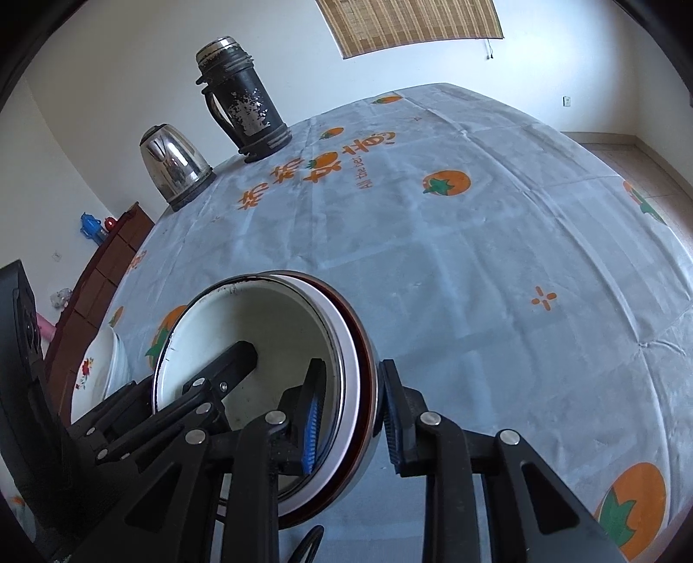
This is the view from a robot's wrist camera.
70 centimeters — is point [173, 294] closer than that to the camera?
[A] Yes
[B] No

A

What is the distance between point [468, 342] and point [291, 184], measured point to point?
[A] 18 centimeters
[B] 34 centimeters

B

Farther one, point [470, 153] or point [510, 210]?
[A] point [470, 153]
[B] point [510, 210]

A

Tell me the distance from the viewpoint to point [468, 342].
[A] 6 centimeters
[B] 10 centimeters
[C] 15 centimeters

C

